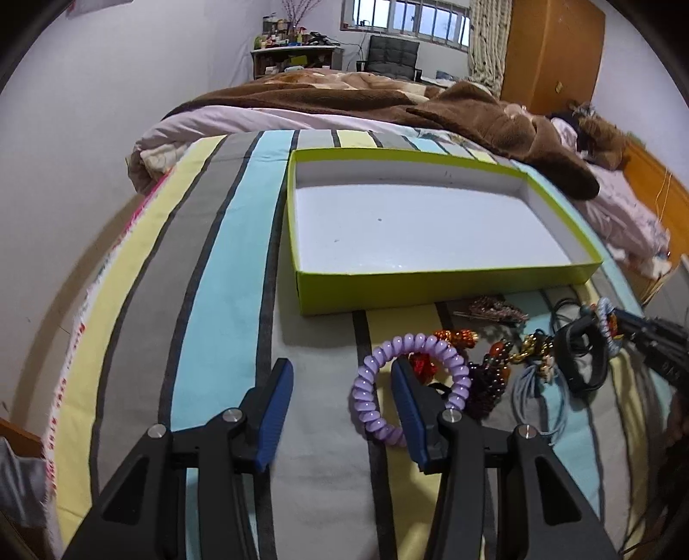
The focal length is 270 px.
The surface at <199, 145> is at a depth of 28.6 cm.
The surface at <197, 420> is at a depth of 10.3 cm.
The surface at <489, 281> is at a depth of 14.2 cm.
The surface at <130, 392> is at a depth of 10.3 cm.
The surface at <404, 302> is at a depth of 14.6 cm.
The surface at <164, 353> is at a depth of 12.1 cm.
